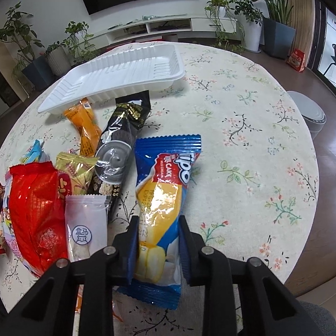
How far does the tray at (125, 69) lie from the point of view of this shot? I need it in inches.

The camera is separated from the tray at (125, 69) by 11.6 in.

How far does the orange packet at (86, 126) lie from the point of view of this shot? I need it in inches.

The camera is separated from the orange packet at (86, 126) by 6.9 in.

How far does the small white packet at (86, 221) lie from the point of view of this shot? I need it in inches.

The camera is separated from the small white packet at (86, 221) by 4.0 in.

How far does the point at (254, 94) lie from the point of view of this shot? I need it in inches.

The camera is separated from the point at (254, 94) by 8.1 in.

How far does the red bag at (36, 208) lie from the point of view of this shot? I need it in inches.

The camera is separated from the red bag at (36, 208) by 3.2 in.

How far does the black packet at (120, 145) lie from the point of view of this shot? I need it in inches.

The camera is separated from the black packet at (120, 145) by 5.7 in.

